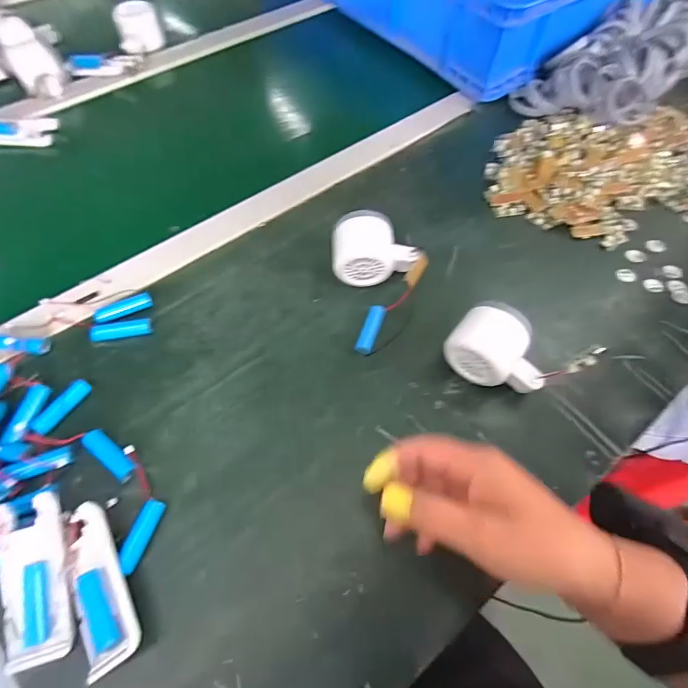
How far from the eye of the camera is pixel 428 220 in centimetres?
47.7

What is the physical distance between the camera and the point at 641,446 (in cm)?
58.2

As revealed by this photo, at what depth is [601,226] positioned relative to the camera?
460 mm

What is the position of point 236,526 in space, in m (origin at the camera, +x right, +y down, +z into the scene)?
(-0.084, 0.142, 0.319)

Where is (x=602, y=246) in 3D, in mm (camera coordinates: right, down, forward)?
(287, -108, 458)

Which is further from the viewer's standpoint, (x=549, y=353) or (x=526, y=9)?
(x=526, y=9)

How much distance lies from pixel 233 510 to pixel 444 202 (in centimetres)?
40.2

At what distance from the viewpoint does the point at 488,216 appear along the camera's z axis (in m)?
0.476

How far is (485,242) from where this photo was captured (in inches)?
18.01

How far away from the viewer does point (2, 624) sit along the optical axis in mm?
274

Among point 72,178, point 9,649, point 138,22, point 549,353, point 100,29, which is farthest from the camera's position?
point 100,29

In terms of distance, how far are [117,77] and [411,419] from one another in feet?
2.067

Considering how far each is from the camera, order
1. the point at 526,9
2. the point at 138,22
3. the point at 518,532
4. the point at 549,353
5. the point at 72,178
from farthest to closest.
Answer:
1. the point at 72,178
2. the point at 138,22
3. the point at 526,9
4. the point at 549,353
5. the point at 518,532

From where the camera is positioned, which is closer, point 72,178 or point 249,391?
point 249,391

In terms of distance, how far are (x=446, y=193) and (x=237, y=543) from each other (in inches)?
17.06

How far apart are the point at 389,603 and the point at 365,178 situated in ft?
1.449

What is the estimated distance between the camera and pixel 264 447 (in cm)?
34.8

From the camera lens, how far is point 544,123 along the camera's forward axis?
21.06 inches

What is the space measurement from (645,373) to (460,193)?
275 millimetres

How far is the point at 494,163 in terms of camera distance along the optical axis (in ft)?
1.679

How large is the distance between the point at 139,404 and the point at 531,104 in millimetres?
599

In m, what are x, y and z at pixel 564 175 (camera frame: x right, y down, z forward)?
(0.259, -0.197, 0.482)

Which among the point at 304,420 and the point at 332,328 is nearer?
the point at 304,420
